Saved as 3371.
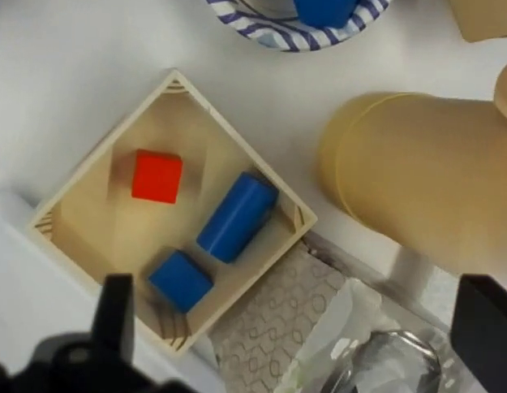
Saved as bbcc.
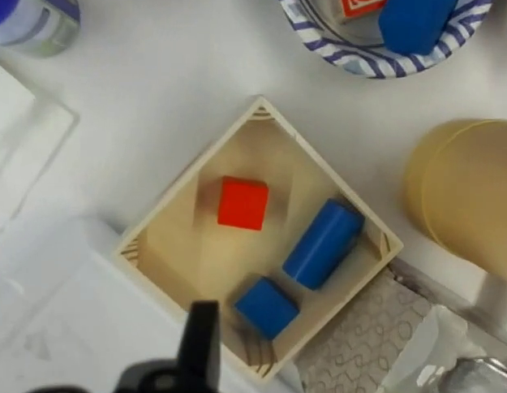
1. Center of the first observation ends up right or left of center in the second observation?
right
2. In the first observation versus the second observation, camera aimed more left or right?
right
